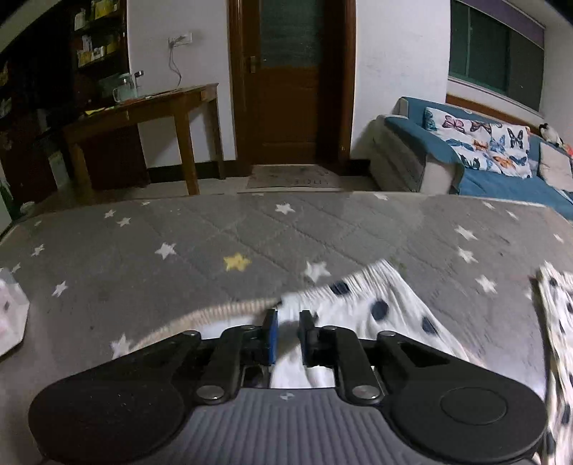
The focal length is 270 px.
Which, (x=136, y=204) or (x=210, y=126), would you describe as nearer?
(x=136, y=204)

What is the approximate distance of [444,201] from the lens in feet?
1.13

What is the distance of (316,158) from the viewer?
86.22 inches

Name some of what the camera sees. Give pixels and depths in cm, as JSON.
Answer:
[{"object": "polka-dot trousers", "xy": [376, 322], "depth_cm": 18.5}, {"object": "butterfly-print cushion", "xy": [480, 143], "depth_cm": 148.6}]

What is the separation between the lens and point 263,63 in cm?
169.8

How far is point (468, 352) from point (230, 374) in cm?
18.6

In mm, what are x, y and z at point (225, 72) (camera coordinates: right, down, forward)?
(-436, -1280, 1546)

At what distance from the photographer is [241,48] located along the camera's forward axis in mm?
1431

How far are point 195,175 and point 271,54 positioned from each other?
124.9cm

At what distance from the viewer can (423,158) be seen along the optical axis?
3.599ft

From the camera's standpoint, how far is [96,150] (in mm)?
1839

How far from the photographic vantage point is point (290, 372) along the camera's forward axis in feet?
0.50

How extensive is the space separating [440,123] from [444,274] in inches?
71.94

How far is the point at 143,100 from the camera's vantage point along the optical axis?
3.201 ft

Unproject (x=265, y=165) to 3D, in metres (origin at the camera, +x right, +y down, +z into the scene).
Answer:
(-0.187, -0.745, 2.214)

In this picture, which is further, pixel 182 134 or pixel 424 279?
pixel 182 134

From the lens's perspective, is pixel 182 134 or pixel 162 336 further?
pixel 182 134

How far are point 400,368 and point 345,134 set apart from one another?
6.682ft
